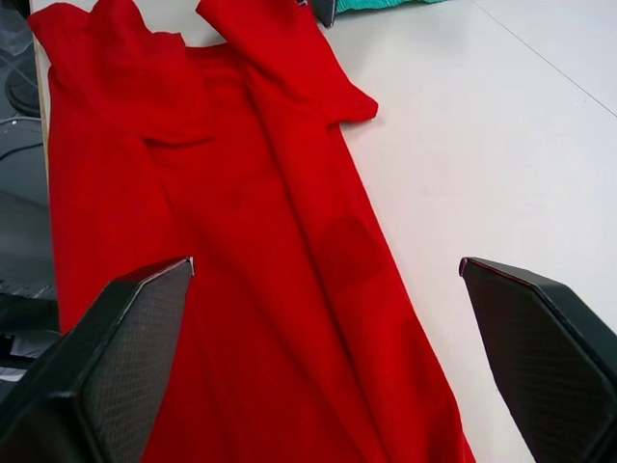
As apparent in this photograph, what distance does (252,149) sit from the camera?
0.239 m

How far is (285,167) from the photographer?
0.743ft

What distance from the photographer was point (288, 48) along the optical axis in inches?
10.98

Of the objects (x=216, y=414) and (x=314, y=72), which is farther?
(x=314, y=72)

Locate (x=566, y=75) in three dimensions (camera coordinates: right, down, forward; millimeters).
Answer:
(217, -129, 312)

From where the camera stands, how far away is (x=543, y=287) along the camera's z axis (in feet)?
0.236

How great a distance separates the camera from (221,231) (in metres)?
0.203

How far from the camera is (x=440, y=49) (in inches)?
12.77

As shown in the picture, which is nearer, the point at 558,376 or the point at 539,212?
the point at 558,376

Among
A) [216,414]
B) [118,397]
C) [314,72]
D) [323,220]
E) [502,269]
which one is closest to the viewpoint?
[118,397]

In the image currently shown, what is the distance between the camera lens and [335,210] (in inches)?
8.40

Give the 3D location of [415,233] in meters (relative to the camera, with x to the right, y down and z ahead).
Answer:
(0.063, 0.003, 0.222)

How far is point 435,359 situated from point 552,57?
0.306 metres

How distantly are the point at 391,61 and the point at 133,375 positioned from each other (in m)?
0.314

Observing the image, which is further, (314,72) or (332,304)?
(314,72)

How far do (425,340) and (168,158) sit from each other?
0.179 meters

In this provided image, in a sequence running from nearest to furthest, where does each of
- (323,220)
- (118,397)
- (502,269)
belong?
1. (118,397)
2. (502,269)
3. (323,220)

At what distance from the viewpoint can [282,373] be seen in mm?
170

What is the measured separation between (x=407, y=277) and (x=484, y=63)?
222 mm

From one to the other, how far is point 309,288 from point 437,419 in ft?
0.264

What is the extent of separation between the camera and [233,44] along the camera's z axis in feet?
0.879

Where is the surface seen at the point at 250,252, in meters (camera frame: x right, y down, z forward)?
(-0.030, 0.012, 0.198)

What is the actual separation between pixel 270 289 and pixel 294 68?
0.553 ft
